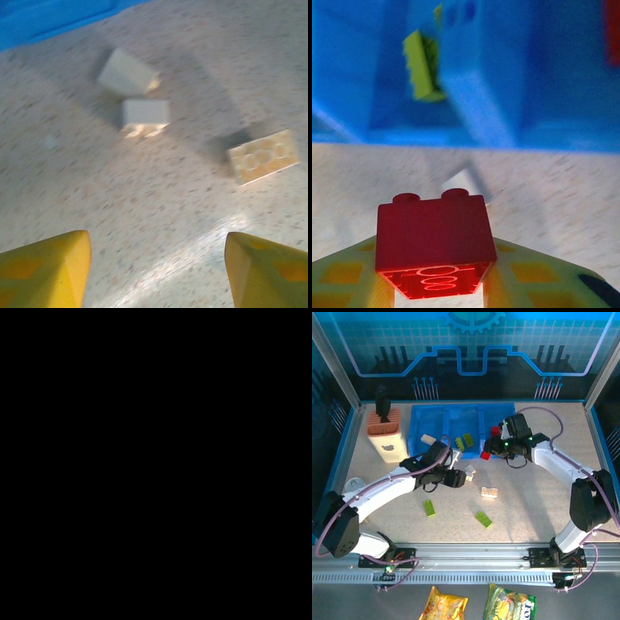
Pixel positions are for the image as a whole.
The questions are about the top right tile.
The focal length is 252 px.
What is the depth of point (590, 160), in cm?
18.4
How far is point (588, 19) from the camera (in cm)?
18.0
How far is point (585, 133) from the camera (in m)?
0.138
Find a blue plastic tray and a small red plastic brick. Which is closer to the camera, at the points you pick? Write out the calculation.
Blue plastic tray: at (337, 77), depth: about 22.4 cm
Small red plastic brick: at (434, 241), depth: about 6.9 cm
Compare the depths: 6.9 < 22.4
Closer to the camera: small red plastic brick
